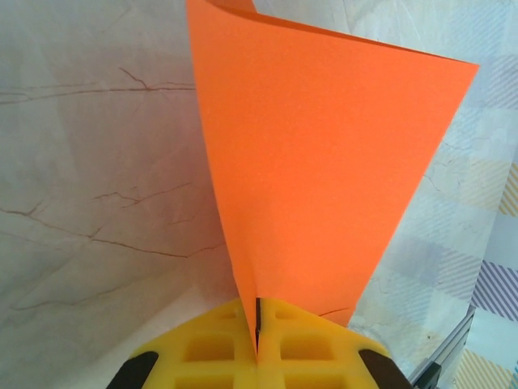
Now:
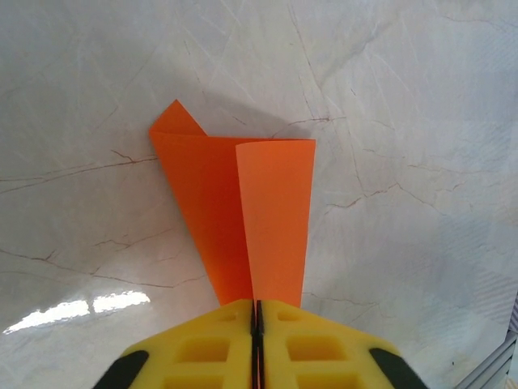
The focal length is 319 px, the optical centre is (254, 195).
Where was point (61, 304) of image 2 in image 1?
[48, 276]
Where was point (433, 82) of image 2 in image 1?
[445, 47]
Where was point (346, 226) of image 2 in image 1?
hidden
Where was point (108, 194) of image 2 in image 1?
[114, 130]
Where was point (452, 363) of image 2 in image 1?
[428, 337]
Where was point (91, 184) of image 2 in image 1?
[92, 112]
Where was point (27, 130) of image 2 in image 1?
[0, 15]
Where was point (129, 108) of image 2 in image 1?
[146, 12]
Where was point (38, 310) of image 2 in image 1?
[17, 284]
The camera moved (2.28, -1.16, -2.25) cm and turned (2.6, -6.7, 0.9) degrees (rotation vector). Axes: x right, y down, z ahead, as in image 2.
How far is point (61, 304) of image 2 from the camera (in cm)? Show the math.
In image 1: (48, 276)
Lens distortion: small
Corrected for the turn = (48, 276) rotated by (-2.6, 6.7, -0.9) degrees = (97, 289)
Parallax in x = 97 - 61 = 36 px
Pixels from centre = 97 - 254 = -157 px
Depth = (focal length * move right - pixels from centre * move ahead) / parallax = (319 * 2.28 - (-157) * (-2.25)) / 36 = (727.32 - 353.25) / 36 = 374.07 / 36 = 10.4 cm
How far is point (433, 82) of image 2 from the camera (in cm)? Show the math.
In image 1: (445, 47)
Lens distortion: small
Corrected for the turn = (445, 47) rotated by (-2.6, 6.7, -0.9) degrees = (492, 50)
Parallax in x = 492 - 433 = 59 px
Pixels from centre = 492 - 254 = 238 px
Depth = (focal length * move right - pixels from centre * move ahead) / parallax = (319 * 2.28 - 238 * (-2.25)) / 59 = (727.32 - (-535.5)) / 59 = 1262.82 / 59 = 21.4 cm
